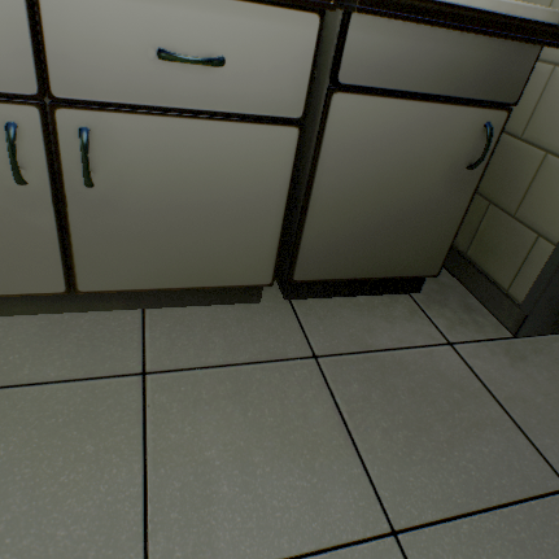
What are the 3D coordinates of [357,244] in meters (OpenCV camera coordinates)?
(0.26, -0.12, 1.37)

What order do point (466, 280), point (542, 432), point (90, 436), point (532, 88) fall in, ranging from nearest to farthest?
point (90, 436), point (542, 432), point (532, 88), point (466, 280)

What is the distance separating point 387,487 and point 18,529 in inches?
30.0

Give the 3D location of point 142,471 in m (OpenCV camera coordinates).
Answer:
(-0.30, 0.42, 0.93)

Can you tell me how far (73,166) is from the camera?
978 millimetres

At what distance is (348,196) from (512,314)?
2.62 ft

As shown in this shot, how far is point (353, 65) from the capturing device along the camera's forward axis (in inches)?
39.6

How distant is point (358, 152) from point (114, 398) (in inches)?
36.6

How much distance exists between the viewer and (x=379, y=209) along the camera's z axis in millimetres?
1312

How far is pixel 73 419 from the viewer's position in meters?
1.00

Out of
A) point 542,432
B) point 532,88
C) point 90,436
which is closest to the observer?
point 90,436

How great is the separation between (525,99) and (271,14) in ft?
3.44

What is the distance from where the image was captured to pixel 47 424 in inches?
38.5

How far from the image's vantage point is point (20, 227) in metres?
1.03

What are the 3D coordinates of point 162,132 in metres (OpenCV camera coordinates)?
(-0.28, -0.36, 0.99)

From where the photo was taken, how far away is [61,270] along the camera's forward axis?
3.72ft

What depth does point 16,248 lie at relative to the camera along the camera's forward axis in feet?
3.49

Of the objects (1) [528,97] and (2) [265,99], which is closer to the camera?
(2) [265,99]

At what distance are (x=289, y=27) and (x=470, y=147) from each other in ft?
2.24

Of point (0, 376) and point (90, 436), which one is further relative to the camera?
point (0, 376)

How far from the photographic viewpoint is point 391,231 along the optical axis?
1.38 metres

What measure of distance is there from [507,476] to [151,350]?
99 cm

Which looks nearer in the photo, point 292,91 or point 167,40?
point 167,40
